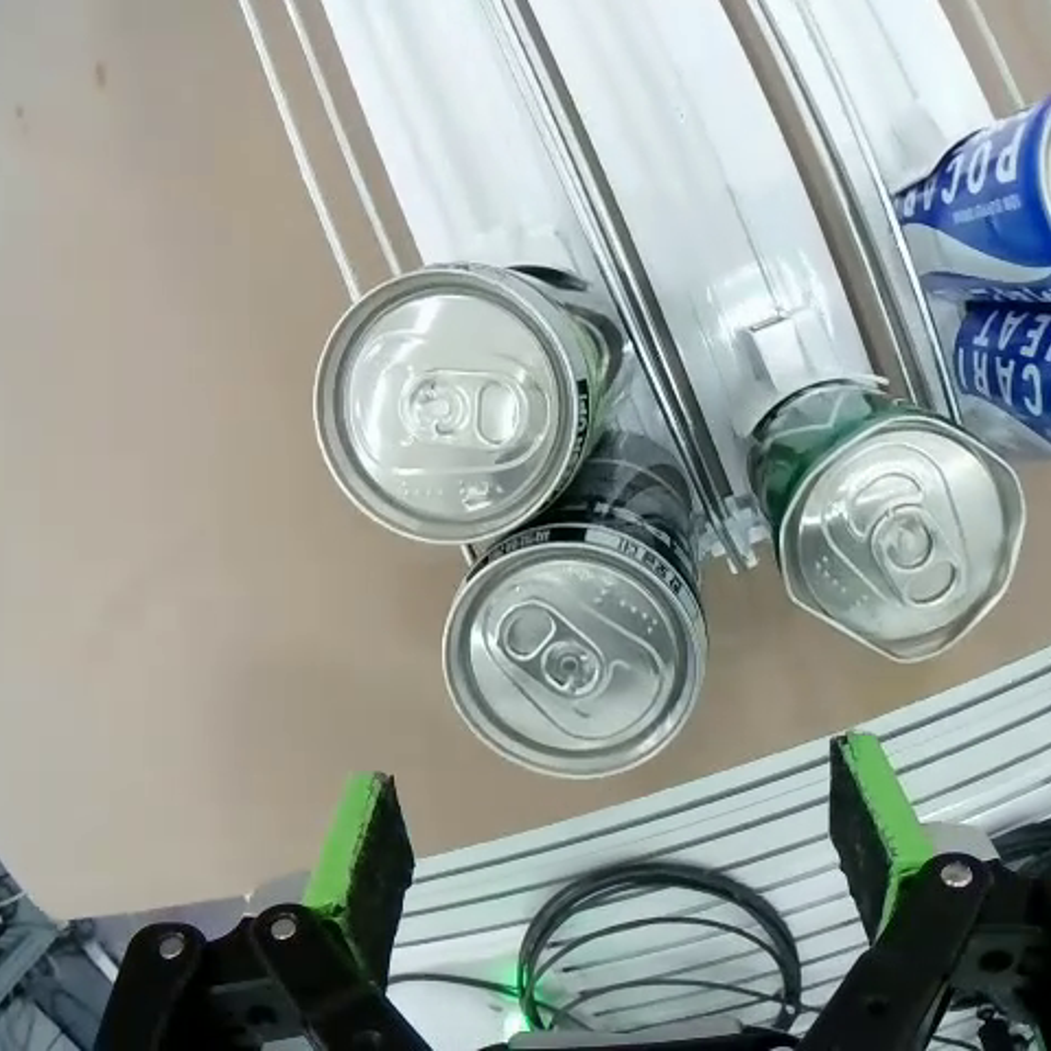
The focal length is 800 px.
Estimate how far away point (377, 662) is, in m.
0.328
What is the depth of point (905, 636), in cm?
15.9
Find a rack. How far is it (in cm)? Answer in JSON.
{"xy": [706, 154], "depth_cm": 25.7}
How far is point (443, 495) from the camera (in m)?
0.151
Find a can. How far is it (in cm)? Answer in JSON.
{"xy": [894, 515], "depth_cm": 15.2}
